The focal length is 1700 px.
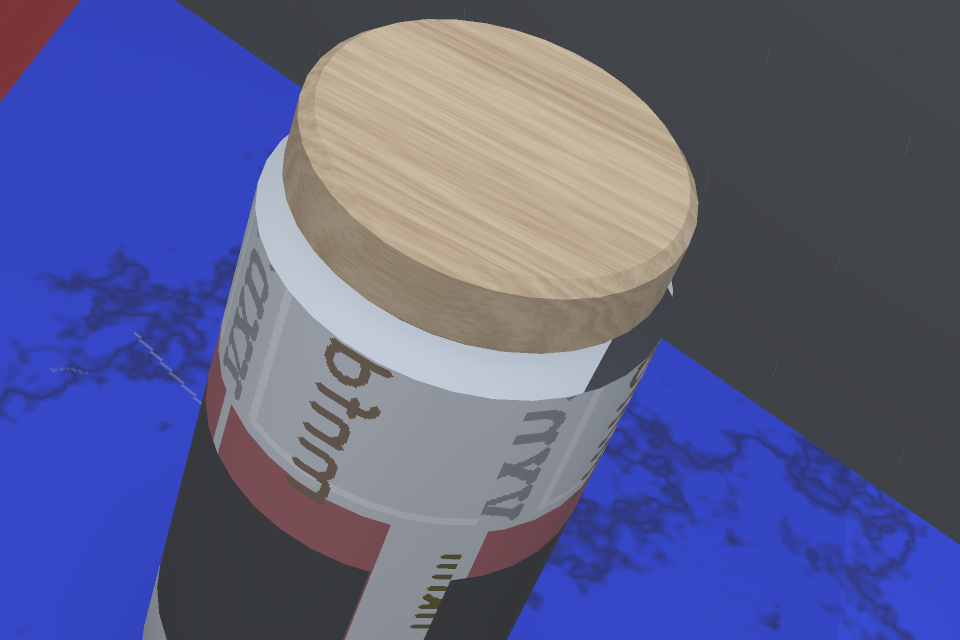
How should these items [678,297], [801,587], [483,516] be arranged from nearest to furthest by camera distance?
[483,516], [801,587], [678,297]

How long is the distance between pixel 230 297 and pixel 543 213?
59mm

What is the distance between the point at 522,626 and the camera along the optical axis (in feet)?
1.225

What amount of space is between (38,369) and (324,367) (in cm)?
16.0

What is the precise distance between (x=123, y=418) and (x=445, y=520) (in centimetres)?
14.4

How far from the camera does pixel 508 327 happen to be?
235 millimetres

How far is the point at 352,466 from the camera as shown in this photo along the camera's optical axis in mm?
254

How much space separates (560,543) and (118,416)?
10.5 centimetres

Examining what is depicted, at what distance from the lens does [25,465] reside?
0.366 metres

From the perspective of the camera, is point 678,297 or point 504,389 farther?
point 678,297

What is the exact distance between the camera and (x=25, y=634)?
337mm

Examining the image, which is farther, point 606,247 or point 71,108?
point 71,108

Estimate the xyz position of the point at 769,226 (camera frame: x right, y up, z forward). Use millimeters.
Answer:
(117, 38, 684)

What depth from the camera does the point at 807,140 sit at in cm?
65.6

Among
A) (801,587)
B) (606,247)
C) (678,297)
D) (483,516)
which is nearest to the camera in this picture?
(606,247)

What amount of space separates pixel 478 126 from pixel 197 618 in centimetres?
10.6

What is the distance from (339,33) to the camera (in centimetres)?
76.6

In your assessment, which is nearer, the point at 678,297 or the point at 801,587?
the point at 801,587

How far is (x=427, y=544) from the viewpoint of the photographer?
0.264 meters

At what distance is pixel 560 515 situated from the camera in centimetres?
27.8

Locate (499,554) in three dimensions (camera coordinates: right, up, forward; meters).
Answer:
(0.003, -0.038, 0.272)

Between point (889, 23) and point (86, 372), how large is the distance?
349 mm

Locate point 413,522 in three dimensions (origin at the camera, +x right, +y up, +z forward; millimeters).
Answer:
(-10, -31, 260)
